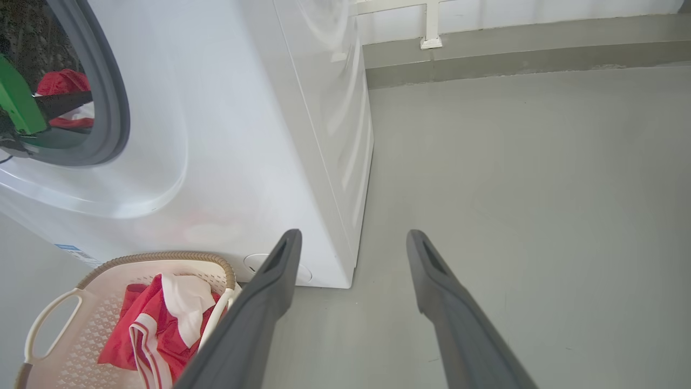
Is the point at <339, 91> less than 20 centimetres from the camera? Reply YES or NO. NO
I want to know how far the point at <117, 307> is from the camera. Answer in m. 0.43 metres
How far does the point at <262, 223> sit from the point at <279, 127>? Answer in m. 0.14 metres
